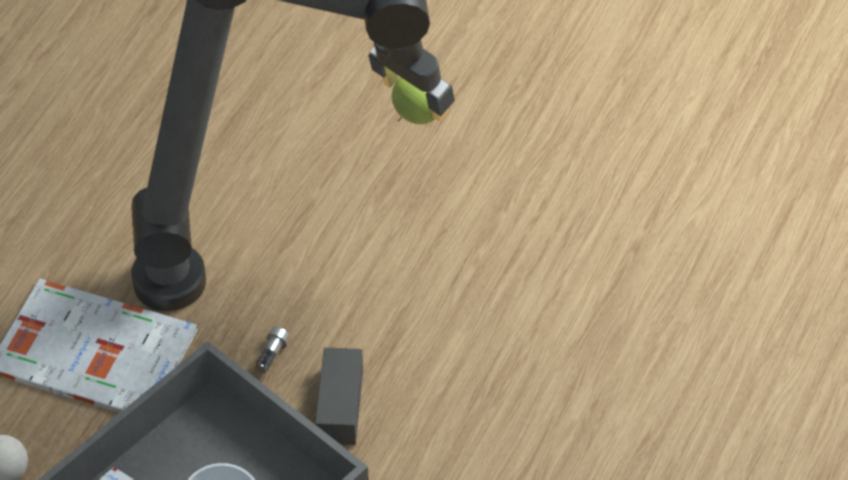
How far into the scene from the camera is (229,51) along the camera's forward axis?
12.693ft

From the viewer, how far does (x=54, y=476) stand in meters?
3.30

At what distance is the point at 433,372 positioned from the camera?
11.430 ft

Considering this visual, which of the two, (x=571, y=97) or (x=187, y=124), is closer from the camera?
(x=187, y=124)

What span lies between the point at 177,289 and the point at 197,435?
0.23 meters

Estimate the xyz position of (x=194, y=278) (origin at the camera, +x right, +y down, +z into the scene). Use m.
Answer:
(-0.319, 0.054, 3.549)

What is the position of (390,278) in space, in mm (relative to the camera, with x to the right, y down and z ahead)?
(-47, 54, 3588)

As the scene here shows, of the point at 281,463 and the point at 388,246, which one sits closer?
the point at 281,463

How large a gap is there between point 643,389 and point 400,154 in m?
0.54

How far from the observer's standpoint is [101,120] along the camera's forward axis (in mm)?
3785

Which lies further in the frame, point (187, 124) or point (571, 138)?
point (571, 138)

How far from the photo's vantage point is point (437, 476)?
3.38 m

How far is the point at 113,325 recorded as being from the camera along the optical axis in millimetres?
3530

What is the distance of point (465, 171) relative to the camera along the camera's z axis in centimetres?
371.0

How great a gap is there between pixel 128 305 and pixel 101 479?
366 mm

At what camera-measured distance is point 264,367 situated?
3.47 meters

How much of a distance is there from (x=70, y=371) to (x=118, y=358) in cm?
6.7

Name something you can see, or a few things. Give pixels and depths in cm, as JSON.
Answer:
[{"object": "box", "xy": [340, 394], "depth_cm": 340.5}]
